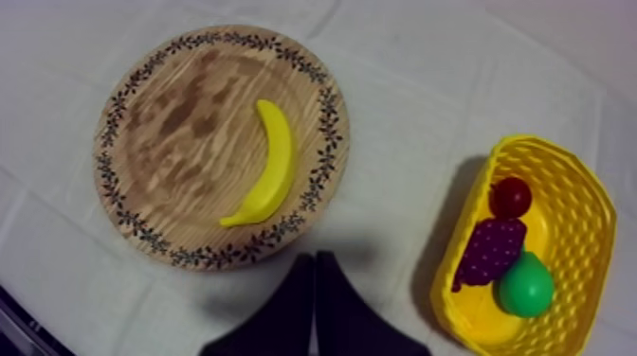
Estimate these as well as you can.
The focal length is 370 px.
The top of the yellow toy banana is 4 centimeters above the tabletop.
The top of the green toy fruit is 5 centimeters above the tabletop.
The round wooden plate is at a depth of 40 centimeters.
